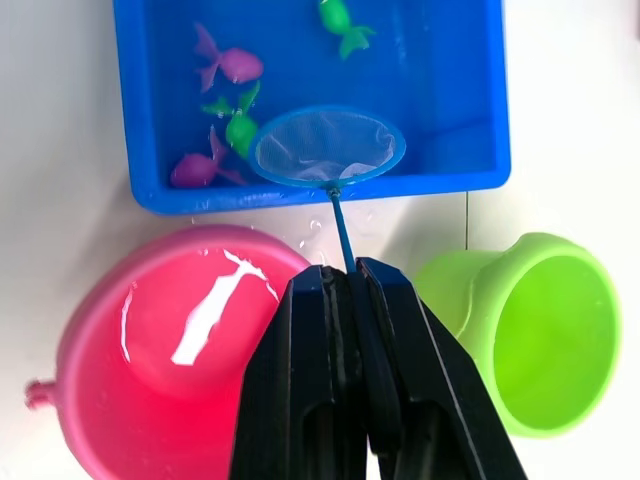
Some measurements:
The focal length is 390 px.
Tell me which of the green bucket at pixel (541,330) and the pink bucket at pixel (190,340) is more distant from the lens. Use a full sentence. -> Comparing the green bucket at pixel (541,330) with the pink bucket at pixel (190,340), the object at greater depth is the green bucket.
From where the camera is, is the point at (226,368) the more distant one compared to the point at (421,210)? -> No
Nearer to camera: the point at (195,239), or the point at (618,335)? Use a full sentence. -> Looking at the point at (195,239) and the point at (618,335), what sits nearer the lens is the point at (195,239).
How far is the point at (474,211) from where the picture was taken? Use a full sentence. -> The point at (474,211) lies at roughly 305 millimetres from the camera.
